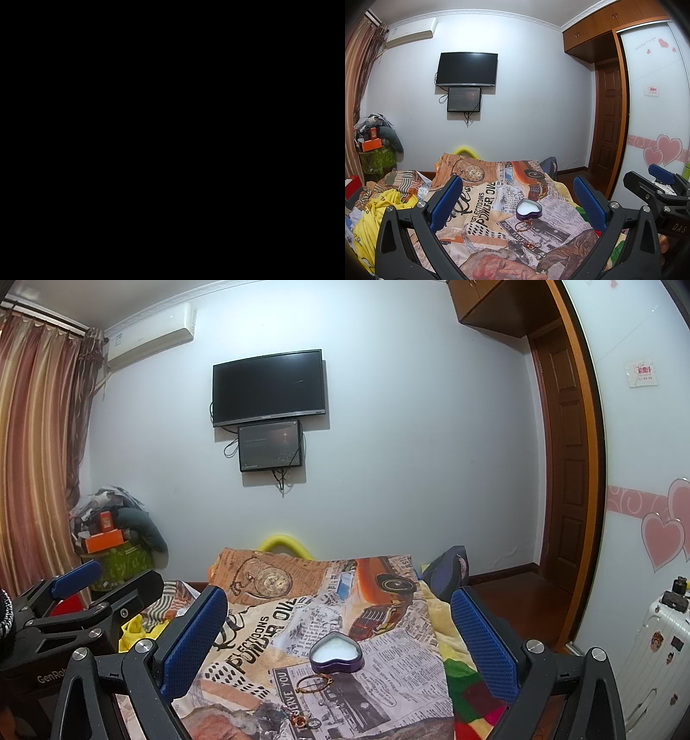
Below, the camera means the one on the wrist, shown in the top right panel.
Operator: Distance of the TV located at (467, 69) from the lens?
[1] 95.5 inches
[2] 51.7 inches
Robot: 2
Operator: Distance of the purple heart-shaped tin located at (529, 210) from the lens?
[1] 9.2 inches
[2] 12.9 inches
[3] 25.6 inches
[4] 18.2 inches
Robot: 4
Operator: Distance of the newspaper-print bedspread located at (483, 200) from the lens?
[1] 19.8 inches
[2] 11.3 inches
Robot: 1
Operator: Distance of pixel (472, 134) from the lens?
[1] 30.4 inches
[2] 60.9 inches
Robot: 2
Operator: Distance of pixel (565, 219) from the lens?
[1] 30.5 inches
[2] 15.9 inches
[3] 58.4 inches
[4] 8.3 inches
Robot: 2
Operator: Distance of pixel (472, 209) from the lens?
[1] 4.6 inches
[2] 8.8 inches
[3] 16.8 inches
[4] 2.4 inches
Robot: 3
